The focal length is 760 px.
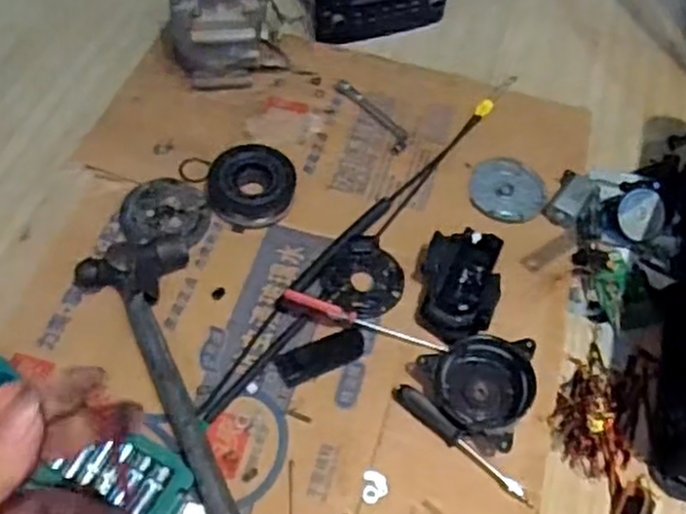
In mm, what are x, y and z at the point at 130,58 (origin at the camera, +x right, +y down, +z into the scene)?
(-311, -290, 1105)

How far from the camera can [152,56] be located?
3.630 ft

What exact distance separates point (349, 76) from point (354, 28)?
77mm

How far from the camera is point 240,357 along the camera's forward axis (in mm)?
827

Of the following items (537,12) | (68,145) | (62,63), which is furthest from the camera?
(537,12)

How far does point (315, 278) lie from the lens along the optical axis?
877 millimetres

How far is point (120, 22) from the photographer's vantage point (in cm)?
113.8

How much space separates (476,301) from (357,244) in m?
0.164

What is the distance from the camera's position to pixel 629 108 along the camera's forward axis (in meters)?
1.124

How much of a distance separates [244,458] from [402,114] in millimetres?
531

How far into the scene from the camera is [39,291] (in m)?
0.867

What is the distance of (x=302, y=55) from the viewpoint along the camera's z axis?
3.660 ft

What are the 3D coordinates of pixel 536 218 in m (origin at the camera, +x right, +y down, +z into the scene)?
(0.247, -0.049, 0.963)

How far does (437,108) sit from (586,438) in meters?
0.494

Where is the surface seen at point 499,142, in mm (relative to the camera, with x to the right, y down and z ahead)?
(213, -156, 1030)

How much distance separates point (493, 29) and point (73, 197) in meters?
0.685

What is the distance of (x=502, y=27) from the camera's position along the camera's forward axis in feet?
3.917

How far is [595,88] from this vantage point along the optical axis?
1.146 meters

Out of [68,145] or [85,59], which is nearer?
[68,145]

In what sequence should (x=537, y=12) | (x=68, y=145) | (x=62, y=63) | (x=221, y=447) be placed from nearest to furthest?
1. (x=221, y=447)
2. (x=68, y=145)
3. (x=62, y=63)
4. (x=537, y=12)

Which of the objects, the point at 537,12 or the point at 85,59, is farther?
the point at 537,12

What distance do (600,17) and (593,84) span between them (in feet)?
0.549
